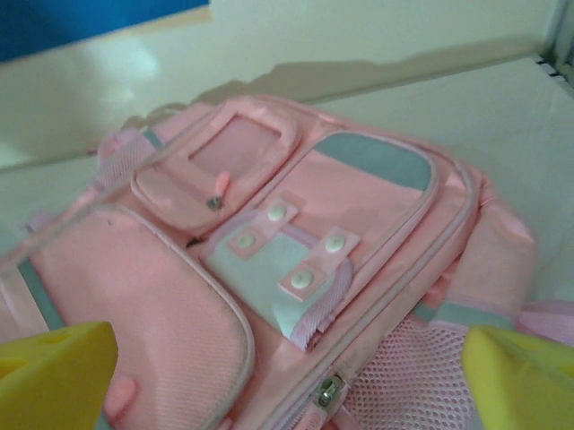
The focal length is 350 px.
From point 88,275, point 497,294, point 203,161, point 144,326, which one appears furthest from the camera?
point 203,161

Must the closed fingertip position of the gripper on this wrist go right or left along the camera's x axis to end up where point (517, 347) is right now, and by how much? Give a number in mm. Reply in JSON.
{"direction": "right", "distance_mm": 49}

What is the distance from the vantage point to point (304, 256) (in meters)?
0.236

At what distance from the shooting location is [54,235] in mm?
307

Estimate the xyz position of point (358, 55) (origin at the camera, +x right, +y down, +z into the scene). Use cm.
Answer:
(9.1, -19.8, 43.6)

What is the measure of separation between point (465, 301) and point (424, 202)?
0.240 ft

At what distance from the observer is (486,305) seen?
176 mm

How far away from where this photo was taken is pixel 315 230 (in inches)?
9.79

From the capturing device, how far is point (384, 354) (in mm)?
196

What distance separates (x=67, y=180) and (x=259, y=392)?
1.358ft

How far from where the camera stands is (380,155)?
27.3 centimetres

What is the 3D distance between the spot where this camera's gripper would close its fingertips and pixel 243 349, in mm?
114

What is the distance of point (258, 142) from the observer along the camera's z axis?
1.121 feet

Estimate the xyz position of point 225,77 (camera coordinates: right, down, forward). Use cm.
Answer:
(-7.7, -17.8, 45.4)

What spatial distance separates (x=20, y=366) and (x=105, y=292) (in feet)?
0.648

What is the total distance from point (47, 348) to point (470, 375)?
0.103 meters

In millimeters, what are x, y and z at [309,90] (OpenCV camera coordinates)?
(33, -166, 467)

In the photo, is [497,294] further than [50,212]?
No

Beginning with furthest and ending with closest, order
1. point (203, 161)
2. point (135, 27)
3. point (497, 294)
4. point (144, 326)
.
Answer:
point (135, 27)
point (203, 161)
point (144, 326)
point (497, 294)

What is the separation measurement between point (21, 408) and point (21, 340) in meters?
0.021

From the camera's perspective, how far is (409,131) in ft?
1.194

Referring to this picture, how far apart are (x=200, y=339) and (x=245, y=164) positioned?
169 millimetres

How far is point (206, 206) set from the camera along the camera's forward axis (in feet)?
0.979

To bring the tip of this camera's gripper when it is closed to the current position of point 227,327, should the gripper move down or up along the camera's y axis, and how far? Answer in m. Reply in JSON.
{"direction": "down", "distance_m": 0.033}

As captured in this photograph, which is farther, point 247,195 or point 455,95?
point 455,95

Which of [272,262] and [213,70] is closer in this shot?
[272,262]

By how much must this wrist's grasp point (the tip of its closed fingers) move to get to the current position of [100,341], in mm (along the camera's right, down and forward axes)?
(-48, -2, -6)
